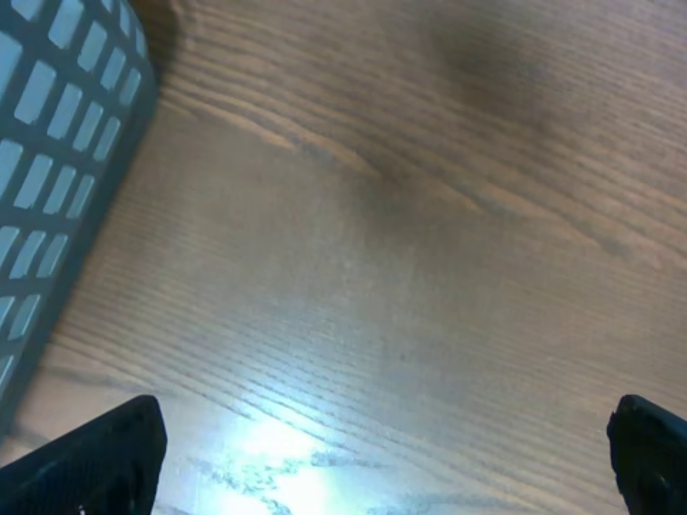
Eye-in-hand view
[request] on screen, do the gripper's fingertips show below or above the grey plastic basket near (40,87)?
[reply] below
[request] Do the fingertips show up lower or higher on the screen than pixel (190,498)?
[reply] higher
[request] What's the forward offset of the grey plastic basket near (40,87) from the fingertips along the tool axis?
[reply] roughly 5.5 in
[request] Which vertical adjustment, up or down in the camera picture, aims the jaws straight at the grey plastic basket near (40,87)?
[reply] up
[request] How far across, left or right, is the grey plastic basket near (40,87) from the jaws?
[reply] left by 5.8 in
